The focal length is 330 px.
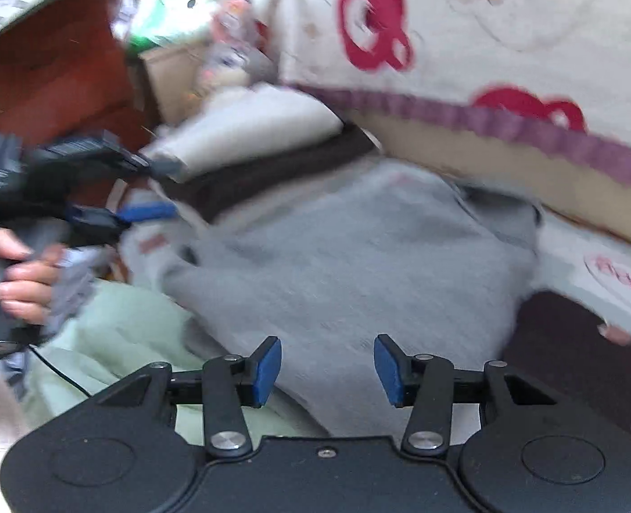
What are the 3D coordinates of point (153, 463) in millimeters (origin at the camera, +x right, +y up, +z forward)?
(-28, -35, 45)

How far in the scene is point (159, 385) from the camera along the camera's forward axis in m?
0.074

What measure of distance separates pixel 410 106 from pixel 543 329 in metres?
0.443

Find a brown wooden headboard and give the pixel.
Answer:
[49,74]

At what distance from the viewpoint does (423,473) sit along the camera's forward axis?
46 millimetres

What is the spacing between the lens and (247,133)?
0.446 m

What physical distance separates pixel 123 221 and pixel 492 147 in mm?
504

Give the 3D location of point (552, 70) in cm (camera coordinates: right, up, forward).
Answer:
(30.4, 24.4, 30.1)

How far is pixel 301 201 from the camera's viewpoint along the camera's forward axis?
1.618 ft

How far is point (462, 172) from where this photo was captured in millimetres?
524

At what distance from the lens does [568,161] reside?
0.349m

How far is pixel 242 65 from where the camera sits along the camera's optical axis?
69.9 centimetres

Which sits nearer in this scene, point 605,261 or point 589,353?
point 589,353

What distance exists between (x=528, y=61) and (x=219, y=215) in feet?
1.546

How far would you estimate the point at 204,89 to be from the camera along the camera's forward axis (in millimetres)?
686

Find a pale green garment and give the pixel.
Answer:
[120,330]

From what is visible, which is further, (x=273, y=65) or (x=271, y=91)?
(x=273, y=65)

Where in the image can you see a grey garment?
(354, 253)

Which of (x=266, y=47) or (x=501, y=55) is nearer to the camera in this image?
(x=501, y=55)

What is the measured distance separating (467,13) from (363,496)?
54.0 cm
